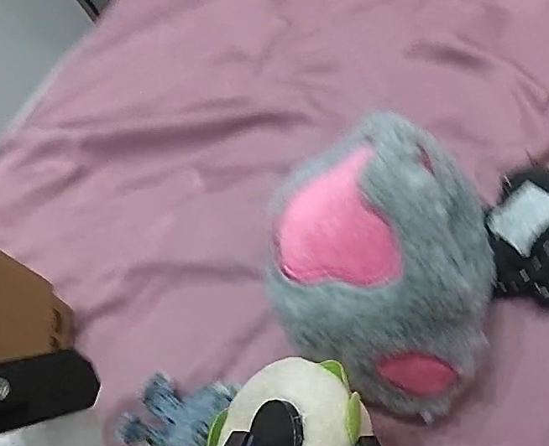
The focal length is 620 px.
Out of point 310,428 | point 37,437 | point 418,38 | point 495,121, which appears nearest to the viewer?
point 310,428

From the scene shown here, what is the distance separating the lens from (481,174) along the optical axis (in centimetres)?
26.4

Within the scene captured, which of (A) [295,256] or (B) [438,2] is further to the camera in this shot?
(B) [438,2]

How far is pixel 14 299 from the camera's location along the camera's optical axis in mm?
304

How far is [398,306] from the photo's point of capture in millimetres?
182

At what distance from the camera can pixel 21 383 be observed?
0.465 ft

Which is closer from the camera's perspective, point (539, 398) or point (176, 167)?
point (539, 398)

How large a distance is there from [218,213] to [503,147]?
0.152m

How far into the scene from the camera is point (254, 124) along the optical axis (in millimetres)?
374

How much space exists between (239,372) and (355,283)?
103 millimetres

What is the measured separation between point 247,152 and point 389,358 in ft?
0.646

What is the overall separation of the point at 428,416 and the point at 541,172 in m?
0.110

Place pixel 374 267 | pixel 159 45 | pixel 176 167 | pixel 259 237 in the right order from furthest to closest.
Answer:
1. pixel 159 45
2. pixel 176 167
3. pixel 259 237
4. pixel 374 267

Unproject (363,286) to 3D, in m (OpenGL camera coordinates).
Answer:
(0.027, -0.019, -0.187)

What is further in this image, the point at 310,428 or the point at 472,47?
the point at 472,47

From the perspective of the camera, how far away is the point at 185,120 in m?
0.397

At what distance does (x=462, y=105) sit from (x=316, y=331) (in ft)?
0.551

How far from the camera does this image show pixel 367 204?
19.1cm

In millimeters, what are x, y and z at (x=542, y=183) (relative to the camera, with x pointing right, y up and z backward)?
(104, 17, -230)

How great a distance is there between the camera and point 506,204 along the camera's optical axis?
23.3 cm

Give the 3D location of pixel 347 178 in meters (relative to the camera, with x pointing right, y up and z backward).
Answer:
(0.023, 0.015, -0.201)

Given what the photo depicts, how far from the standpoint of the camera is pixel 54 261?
1.281 ft

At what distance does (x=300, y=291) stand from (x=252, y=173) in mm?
157
